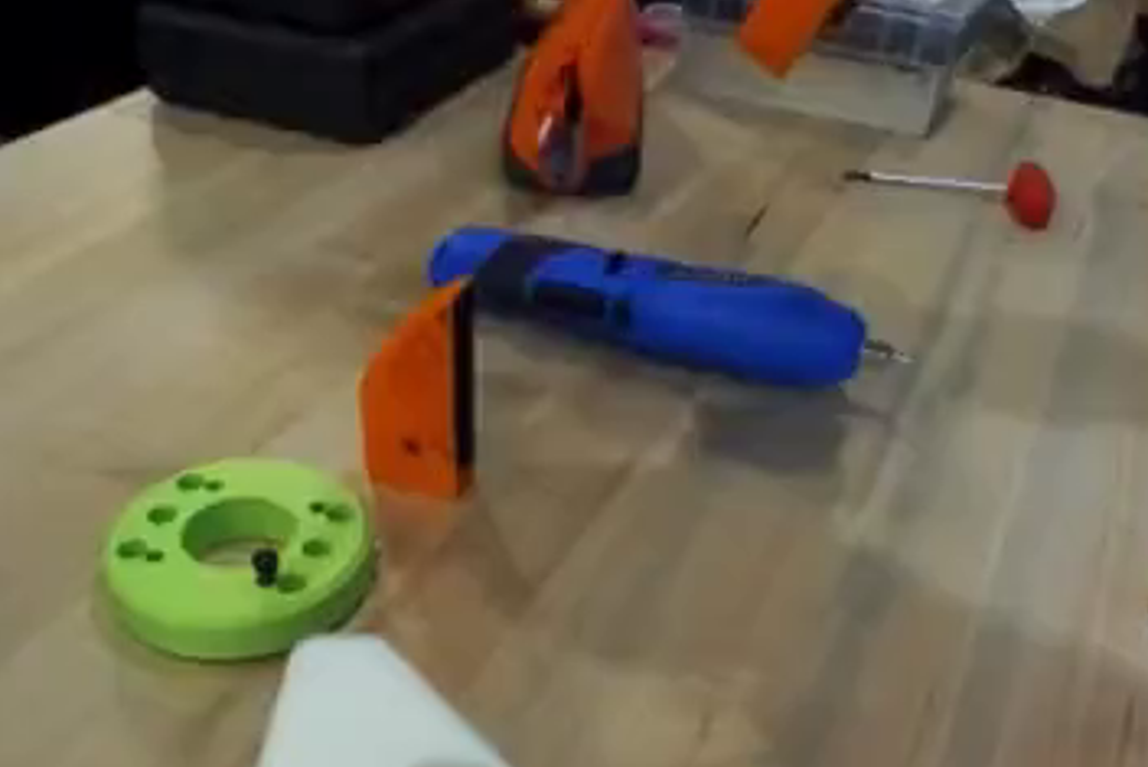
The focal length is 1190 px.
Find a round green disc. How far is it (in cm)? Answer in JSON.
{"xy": [207, 608], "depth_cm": 37.7}
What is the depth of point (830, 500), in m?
0.476
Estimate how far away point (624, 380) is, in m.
0.538
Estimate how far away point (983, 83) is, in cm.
91.1
